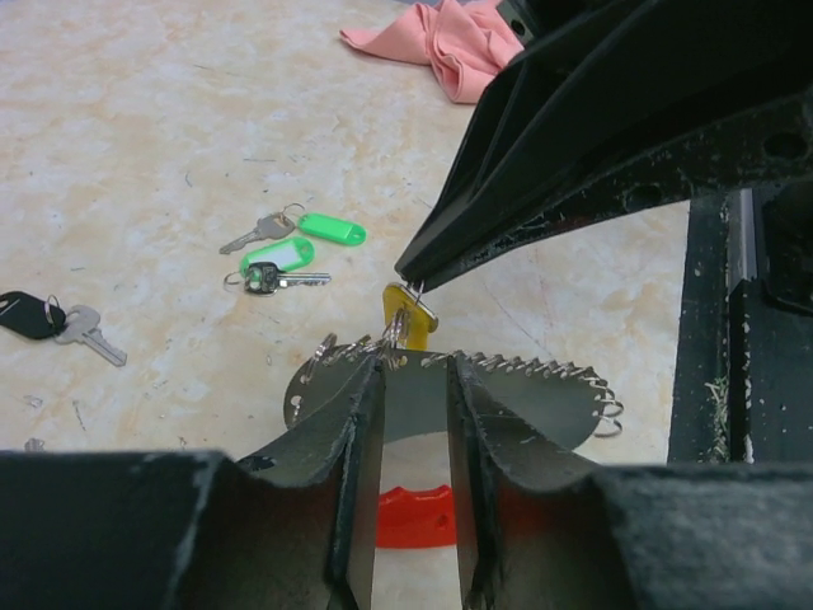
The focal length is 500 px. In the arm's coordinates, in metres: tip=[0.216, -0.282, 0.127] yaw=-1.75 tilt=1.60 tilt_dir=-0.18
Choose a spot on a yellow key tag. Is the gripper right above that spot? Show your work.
Yellow key tag: at (399, 298)
Where the gripper would land: (408, 441)
Gap right in the image ~ -0.006 m
Gap up in the image ~ 0.037 m
Image right, in the arm's axes = (cos(yaw), sin(yaw)) = (cos(-1.75), sin(-1.75)) = (-0.178, -0.984)
Image up, in the arm's axes = (-sin(yaw), cos(yaw)) = (0.984, -0.178)
Move = gap right * image right + gap up * image up = -0.006 * (-0.178, -0.984) + 0.037 * (0.984, -0.178) = (0.037, -0.001) m
New position = tip + move = (0.216, -0.282) + (0.037, -0.001) = (0.253, -0.283) m
Distance to move = sqrt(0.037**2 + (-0.001)**2) = 0.037 m
Lined up (within 0.02 m)? 0.037 >= 0.02, so no
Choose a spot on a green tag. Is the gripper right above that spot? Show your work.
Green tag: at (343, 231)
Where the gripper would land: (408, 441)
Gap right in the image ~ -0.045 m
Gap up in the image ~ 0.181 m
Image right, in the arm's axes = (cos(yaw), sin(yaw)) = (cos(-1.75), sin(-1.75)) = (-0.178, -0.984)
Image up, in the arm's axes = (-sin(yaw), cos(yaw)) = (0.984, -0.178)
Move = gap right * image right + gap up * image up = -0.045 * (-0.178, -0.984) + 0.181 * (0.984, -0.178) = (0.186, 0.012) m
New position = tip + move = (0.216, -0.282) + (0.186, 0.012) = (0.402, -0.270) m
Distance to move = sqrt(0.186**2 + 0.012**2) = 0.186 m
Lined up (within 0.02 m)? 0.186 >= 0.02, so no
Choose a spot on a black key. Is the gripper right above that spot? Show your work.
Black key: at (29, 317)
Where the gripper would land: (408, 441)
Gap right in the image ~ -0.211 m
Gap up in the image ~ 0.091 m
Image right, in the arm's axes = (cos(yaw), sin(yaw)) = (cos(-1.75), sin(-1.75)) = (-0.178, -0.984)
Image up, in the arm's axes = (-sin(yaw), cos(yaw)) = (0.984, -0.178)
Move = gap right * image right + gap up * image up = -0.211 * (-0.178, -0.984) + 0.091 * (0.984, -0.178) = (0.127, 0.191) m
New position = tip + move = (0.216, -0.282) + (0.127, 0.191) = (0.343, -0.091) m
Distance to move = sqrt(0.127**2 + 0.191**2) = 0.229 m
Lined up (within 0.02 m)? 0.229 >= 0.02, so no
